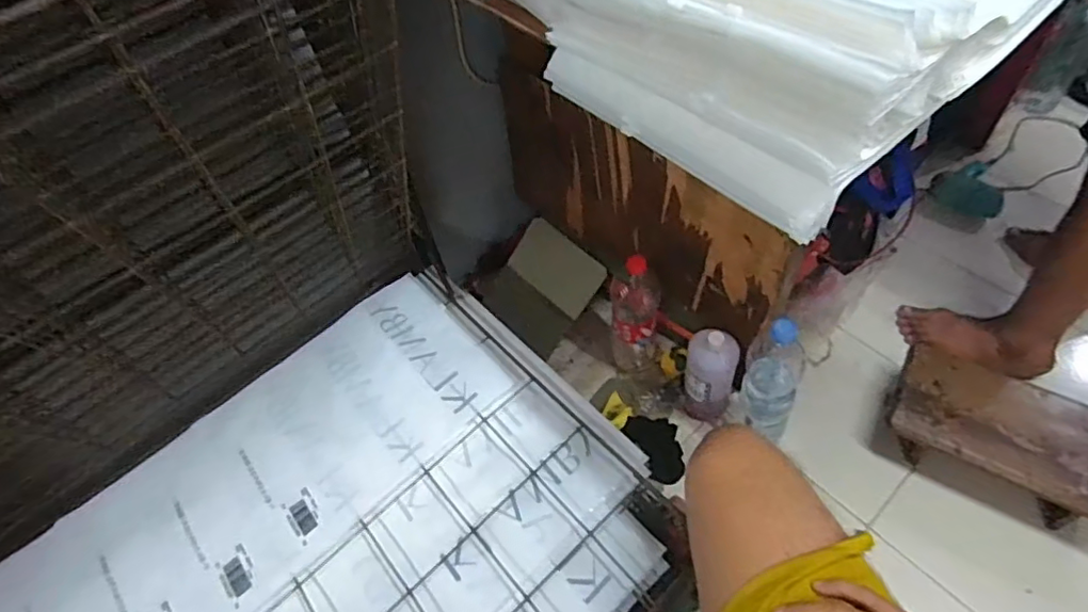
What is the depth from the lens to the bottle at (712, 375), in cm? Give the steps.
Opposite edges: (719, 330), (698, 419)
Physical size parallel to the image plane ≈ 16.2 cm
Apparent size = √((719 - 698)² + (419 - 330)²) = 91 px
Focal length ≈ 610 px
Distance = focal length · physical size / apparent size = 610 · 16.2 / 91 = 108.6 cm
